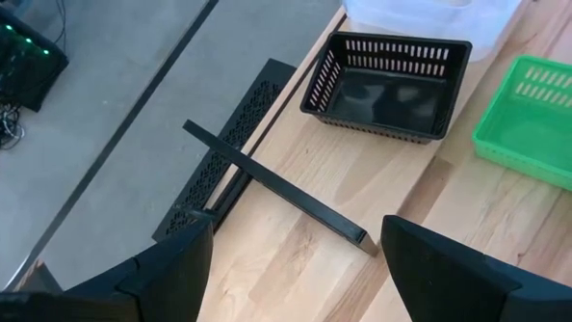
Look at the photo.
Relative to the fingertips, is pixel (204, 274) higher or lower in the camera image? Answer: lower
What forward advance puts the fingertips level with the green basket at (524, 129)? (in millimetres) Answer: roughly 267mm
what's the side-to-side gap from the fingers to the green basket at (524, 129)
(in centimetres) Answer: right by 29.4cm
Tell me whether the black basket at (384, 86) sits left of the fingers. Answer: no
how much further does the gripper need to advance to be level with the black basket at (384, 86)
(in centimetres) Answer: roughly 32.0cm
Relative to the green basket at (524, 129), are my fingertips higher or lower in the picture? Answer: lower
